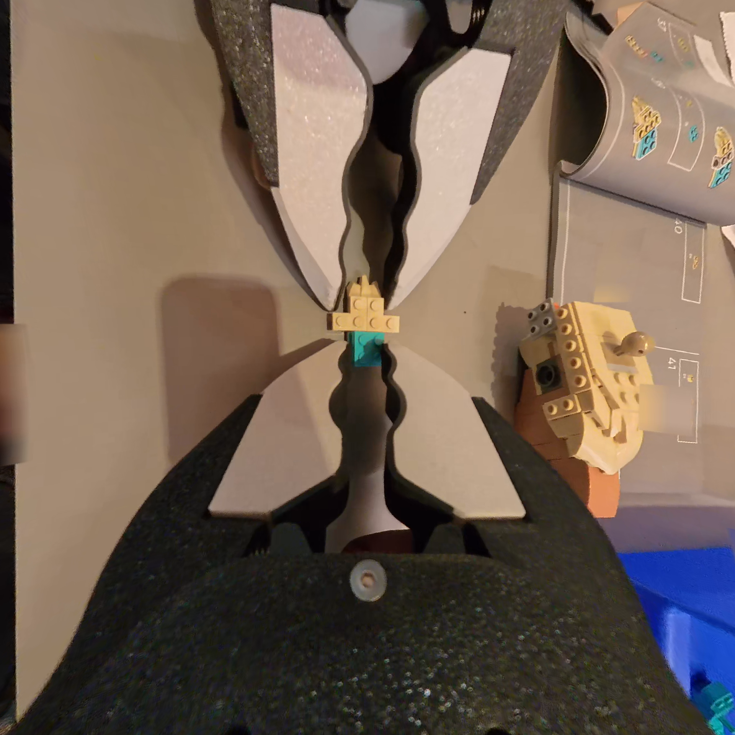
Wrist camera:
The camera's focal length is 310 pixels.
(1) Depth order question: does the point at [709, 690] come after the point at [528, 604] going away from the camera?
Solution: yes
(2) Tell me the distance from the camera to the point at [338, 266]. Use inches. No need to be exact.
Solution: 5
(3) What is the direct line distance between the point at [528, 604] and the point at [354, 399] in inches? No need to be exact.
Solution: 4
